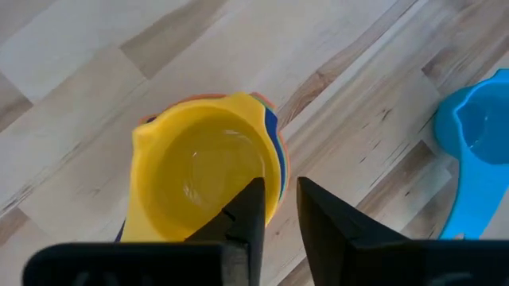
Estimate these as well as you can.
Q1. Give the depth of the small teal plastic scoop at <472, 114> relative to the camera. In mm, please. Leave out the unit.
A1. 213

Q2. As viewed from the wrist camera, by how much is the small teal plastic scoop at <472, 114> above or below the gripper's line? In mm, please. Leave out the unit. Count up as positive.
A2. +4

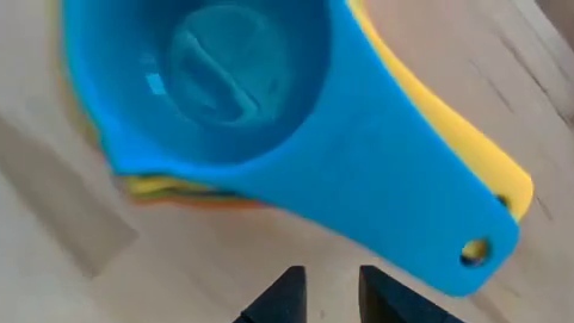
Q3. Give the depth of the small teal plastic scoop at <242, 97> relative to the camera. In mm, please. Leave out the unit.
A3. 113

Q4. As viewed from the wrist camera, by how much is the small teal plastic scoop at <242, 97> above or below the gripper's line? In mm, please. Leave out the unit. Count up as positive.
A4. +49

